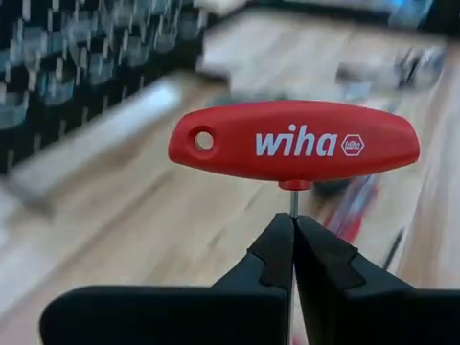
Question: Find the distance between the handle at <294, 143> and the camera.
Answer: Looks like 3.6 in.

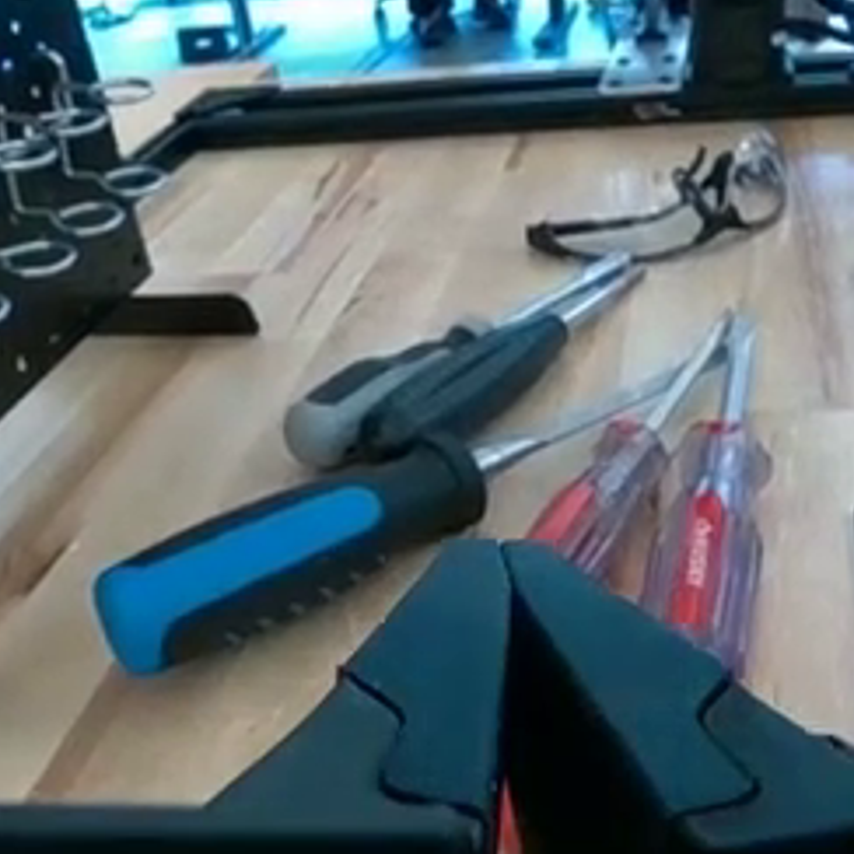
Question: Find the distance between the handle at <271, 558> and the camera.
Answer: Looks like 13.1 in.

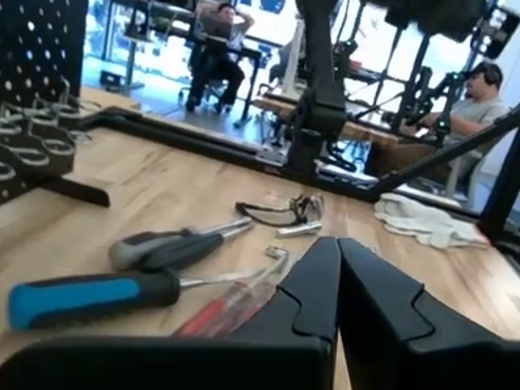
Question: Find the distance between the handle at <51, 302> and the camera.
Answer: Looks like 11.6 in.

